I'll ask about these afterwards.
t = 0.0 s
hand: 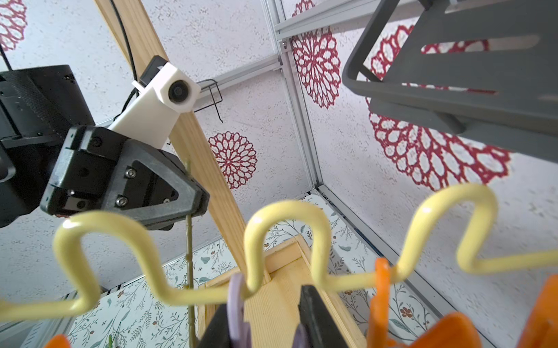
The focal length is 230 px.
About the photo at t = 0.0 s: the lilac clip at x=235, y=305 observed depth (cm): 7.4
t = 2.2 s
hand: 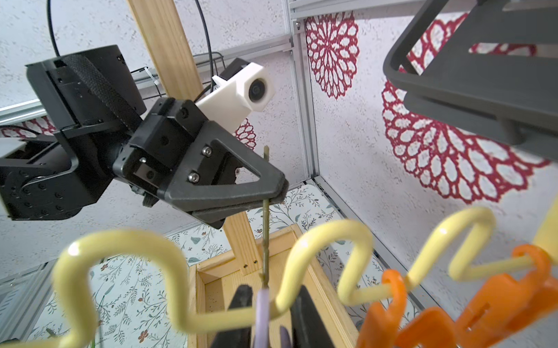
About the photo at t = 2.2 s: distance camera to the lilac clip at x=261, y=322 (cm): 6.9
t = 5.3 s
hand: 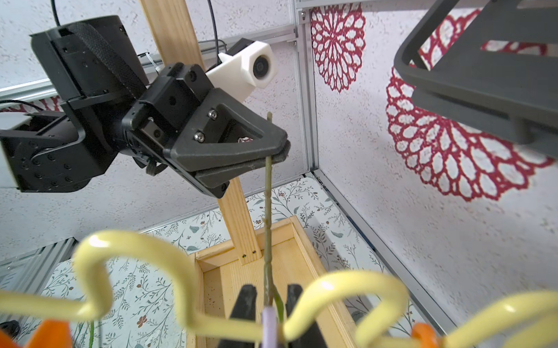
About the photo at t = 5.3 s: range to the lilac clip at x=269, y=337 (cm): 6.8
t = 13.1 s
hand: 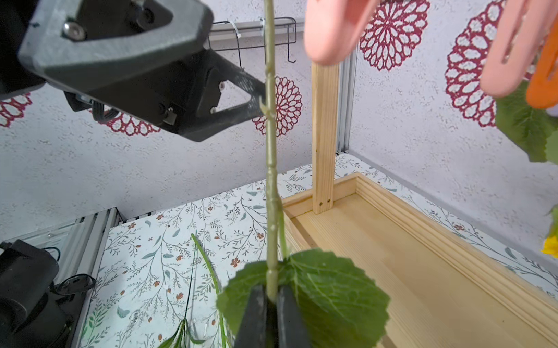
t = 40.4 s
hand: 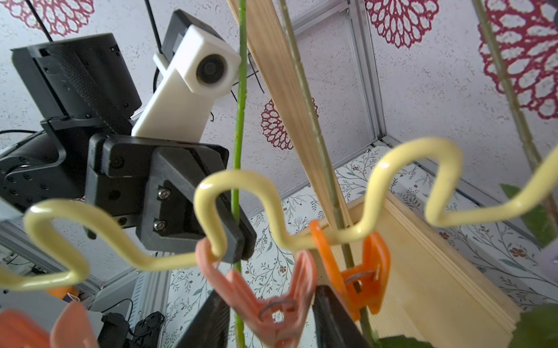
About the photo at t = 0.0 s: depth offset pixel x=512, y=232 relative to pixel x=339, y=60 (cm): -15.5
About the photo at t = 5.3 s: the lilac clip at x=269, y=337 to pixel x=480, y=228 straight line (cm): 34.7
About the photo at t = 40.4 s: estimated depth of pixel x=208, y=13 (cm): 48.5
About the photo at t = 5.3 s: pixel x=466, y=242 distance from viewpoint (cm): 32.4
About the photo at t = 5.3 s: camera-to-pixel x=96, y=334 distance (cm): 42.2
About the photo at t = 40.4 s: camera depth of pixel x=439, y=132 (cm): 51.7
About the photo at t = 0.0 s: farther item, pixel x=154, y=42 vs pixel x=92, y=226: pixel x=154, y=42
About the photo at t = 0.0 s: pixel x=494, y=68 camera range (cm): 14.5
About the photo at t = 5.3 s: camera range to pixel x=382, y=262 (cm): 46.1
